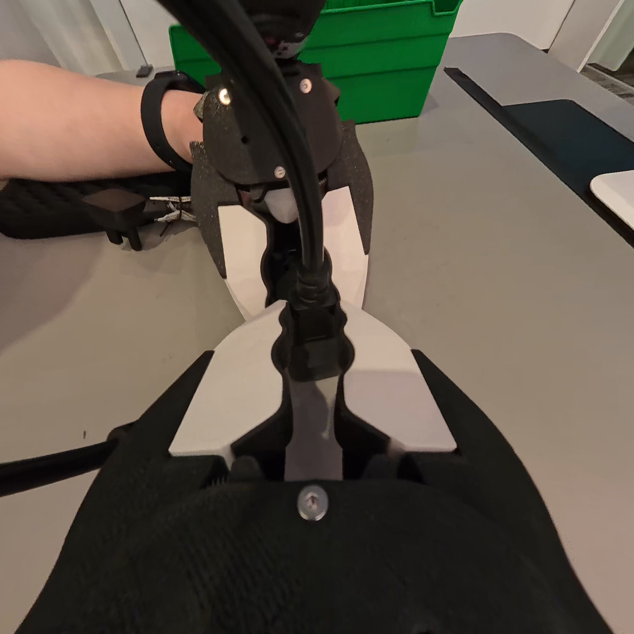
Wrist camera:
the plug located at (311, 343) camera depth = 14.0 centimeters
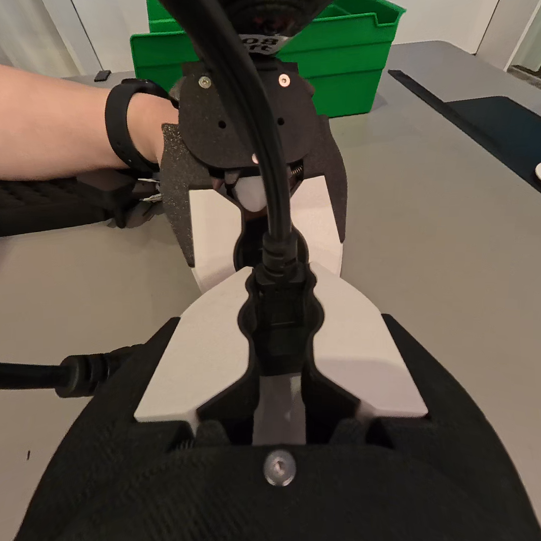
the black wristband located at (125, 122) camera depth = 21.9 centimeters
